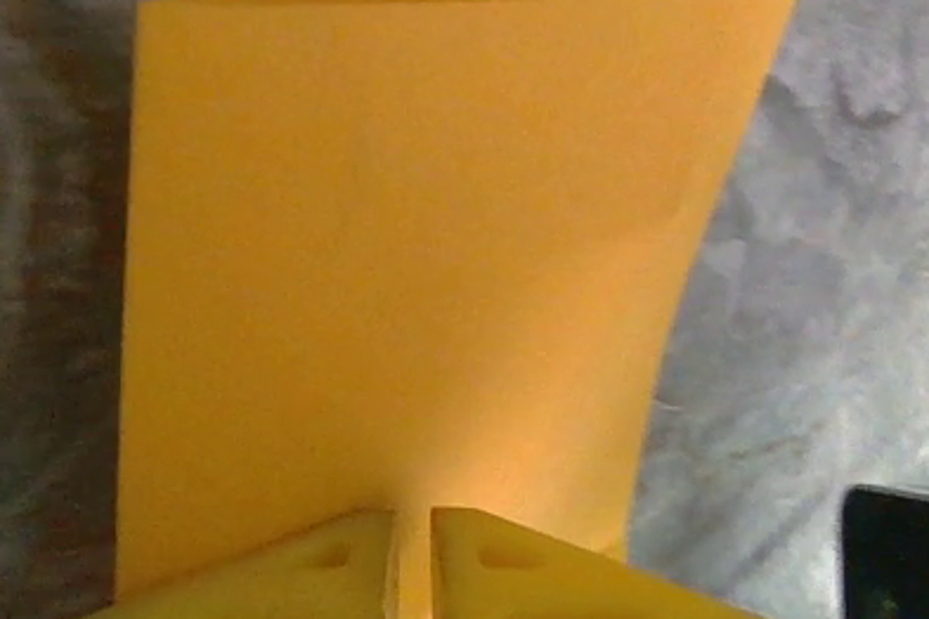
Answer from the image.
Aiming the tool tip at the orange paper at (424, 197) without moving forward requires 1 mm right and 39 mm up.
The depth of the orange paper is 78 mm.
